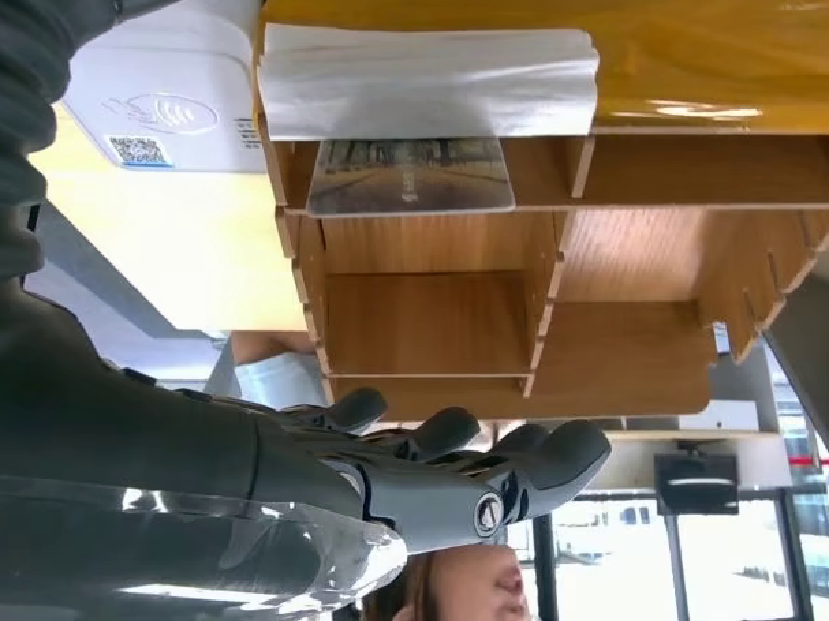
Input: What's the camera's distance to the white strip near 430,81?
A) 330 mm
B) 231 mm
C) 162 mm
Output: C
Input: How long does the white strip near 430,81 measure from end to end?
A) 93 mm
B) 311 mm
C) 567 mm
D) 170 mm
Output: A
Input: Planning a pinch grasp on the white strip near 430,81: how wide is it?
A) 30 mm
B) 14 mm
C) 7 mm
D) 62 mm
Output: A
Input: How far does the camera sit from the box near 619,240?
A) 967 mm
B) 518 mm
C) 278 mm
Output: C
Input: Of the pale card reader near 165,101 and the picture-printed card near 409,174, which one is farther from the camera?
A) the picture-printed card
B) the pale card reader
Output: B
